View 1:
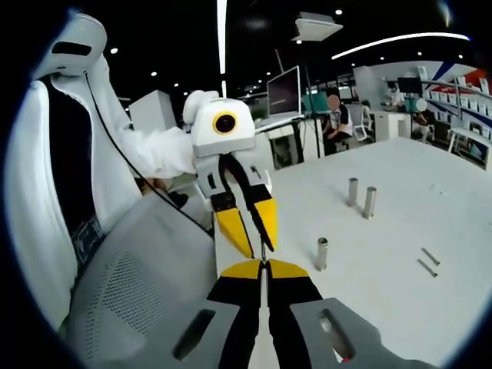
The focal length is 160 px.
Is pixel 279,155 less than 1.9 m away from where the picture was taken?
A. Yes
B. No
B.
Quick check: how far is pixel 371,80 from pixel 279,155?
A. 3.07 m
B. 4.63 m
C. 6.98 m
B.
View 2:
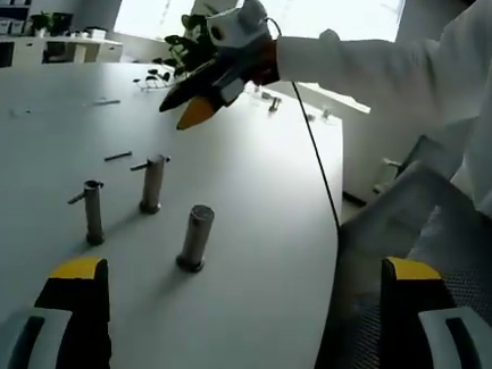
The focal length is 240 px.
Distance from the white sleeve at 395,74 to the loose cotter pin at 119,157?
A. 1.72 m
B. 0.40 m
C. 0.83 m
B.
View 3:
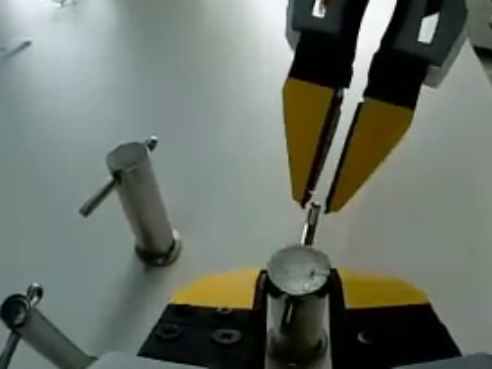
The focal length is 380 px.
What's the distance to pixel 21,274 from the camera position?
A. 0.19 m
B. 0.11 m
A.
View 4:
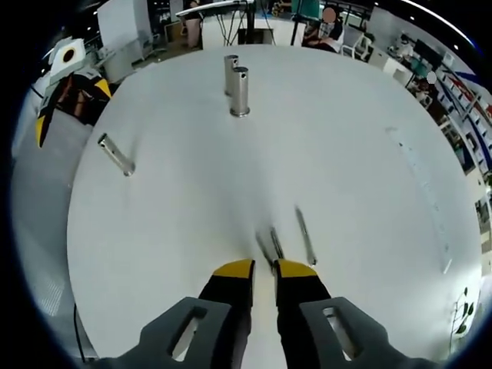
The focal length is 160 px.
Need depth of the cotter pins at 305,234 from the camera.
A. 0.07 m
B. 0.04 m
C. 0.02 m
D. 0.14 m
D.
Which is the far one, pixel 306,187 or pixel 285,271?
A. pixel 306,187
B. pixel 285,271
A.
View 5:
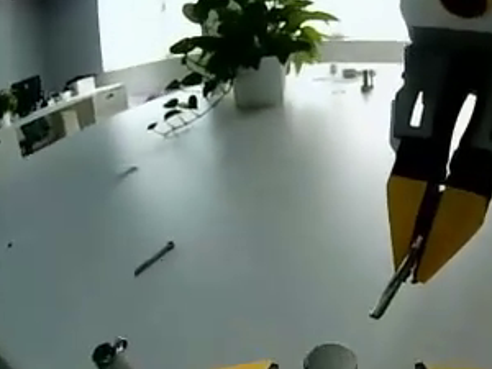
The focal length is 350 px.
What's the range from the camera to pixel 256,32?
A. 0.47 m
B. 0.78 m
B.
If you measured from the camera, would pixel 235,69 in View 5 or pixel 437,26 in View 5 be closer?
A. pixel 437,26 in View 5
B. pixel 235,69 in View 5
A.
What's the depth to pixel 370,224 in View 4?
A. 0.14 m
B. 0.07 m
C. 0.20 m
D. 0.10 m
A.
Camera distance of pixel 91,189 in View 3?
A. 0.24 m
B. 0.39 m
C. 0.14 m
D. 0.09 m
A.
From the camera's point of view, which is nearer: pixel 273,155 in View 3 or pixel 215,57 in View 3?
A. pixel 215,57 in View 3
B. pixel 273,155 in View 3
B.
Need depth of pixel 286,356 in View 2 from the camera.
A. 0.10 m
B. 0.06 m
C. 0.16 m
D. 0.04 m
C.
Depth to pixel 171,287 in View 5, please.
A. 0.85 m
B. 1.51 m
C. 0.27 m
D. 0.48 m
C.
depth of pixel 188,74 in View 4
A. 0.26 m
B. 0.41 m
A.
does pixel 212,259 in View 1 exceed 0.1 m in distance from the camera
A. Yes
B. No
A.
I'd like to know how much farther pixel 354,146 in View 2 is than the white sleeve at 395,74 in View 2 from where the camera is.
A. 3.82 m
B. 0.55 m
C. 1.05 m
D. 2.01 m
D.
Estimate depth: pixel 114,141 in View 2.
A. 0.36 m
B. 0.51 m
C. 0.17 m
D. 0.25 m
A.
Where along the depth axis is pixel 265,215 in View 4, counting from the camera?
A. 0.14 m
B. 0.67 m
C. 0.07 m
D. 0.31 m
A.
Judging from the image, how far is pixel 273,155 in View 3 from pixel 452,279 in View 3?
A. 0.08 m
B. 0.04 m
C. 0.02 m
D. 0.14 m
D.
